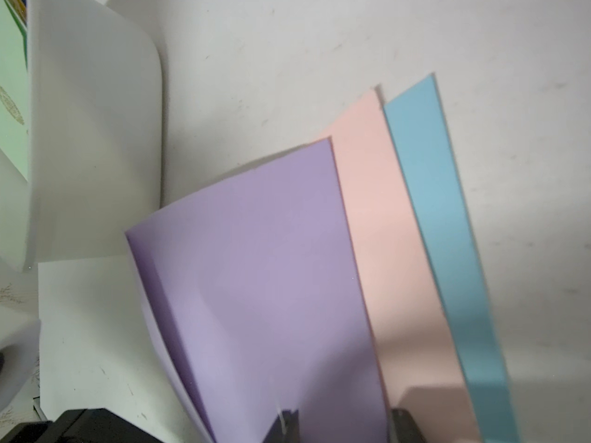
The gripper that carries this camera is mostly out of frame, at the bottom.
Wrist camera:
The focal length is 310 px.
Operator: What about the light blue paper envelope at <434, 214>, within 4 cm of the jaw tips? Reply YES or NO.
Robot: NO
Operator: How far is the pink paper envelope at <371, 214> laterally from where the fingertips are (centimeters)? Reply in plain English.
Robot: For the pink paper envelope at <371, 214>: 1.0 cm to the right.
Operator: How far must the jaws travel forward to reach the level of the pink paper envelope at <371, 214> (centimeters)? Answer in a sentence.
Robot: It's 3.2 cm.
